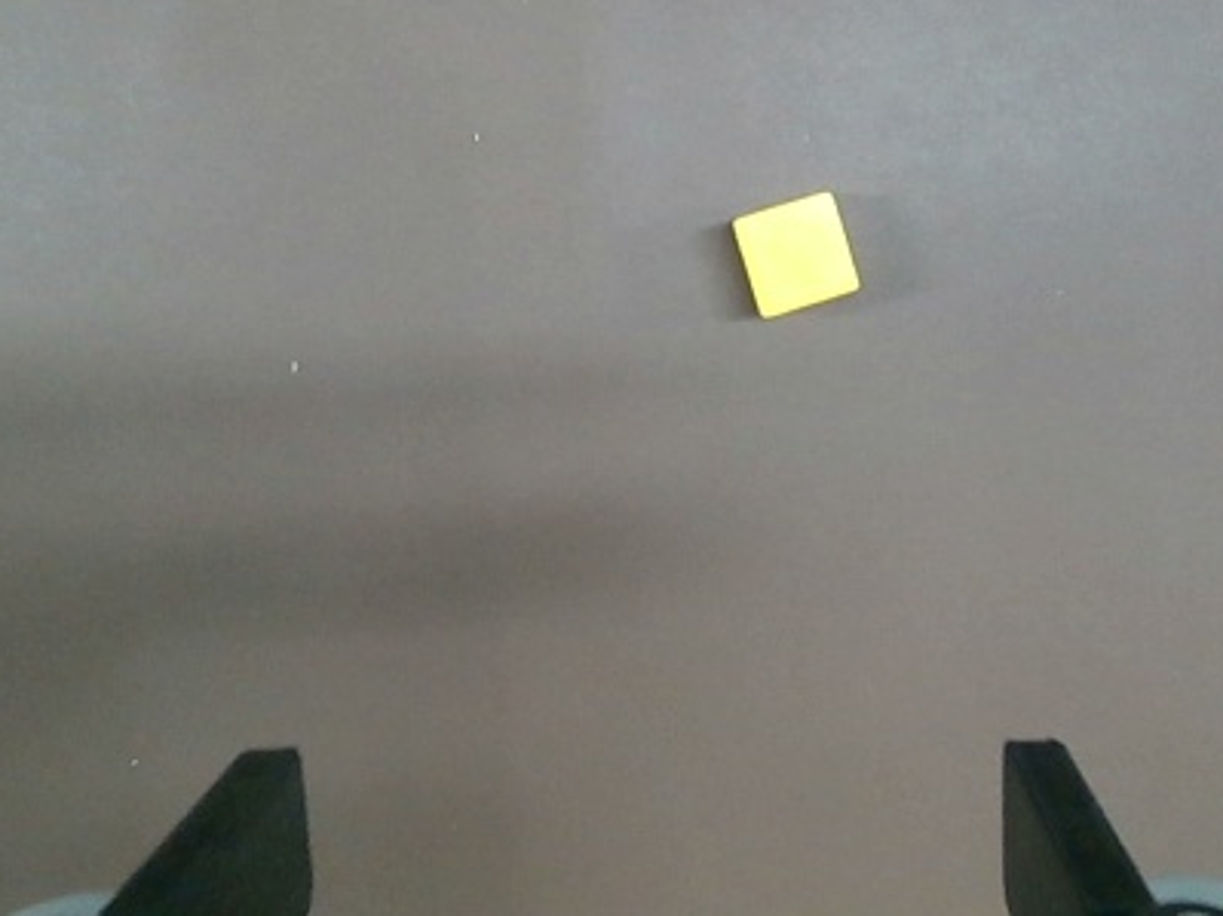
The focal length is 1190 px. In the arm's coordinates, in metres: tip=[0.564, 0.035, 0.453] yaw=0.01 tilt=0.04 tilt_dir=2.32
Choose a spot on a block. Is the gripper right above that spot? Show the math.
Block: pixel (795, 255)
Going straight down, the gripper lands at: (728, 370)
Error right in the picture ≈ 0.034 m
Error up in the picture ≈ 0.061 m
Picture right, in the arm's axes = (cos(yaw), sin(yaw)) = (cos(0.01), sin(0.01)) = (1.000, 0.010)
Picture up, in the arm's axes = (-sin(yaw), cos(yaw)) = (-0.010, 1.000)
Move = error right × picture right + error up × picture up = 0.034 × (1.000, 0.010) + 0.061 × (-0.010, 1.000) = (0.033, 0.061) m
New position = tip + move = (0.564, 0.035) + (0.033, 0.061) = (0.597, 0.096) m
Distance to move = √(0.033² + 0.061²) = 0.069 m
Lined up (within 0.02 m)? 0.069 ≥ 0.02, so no
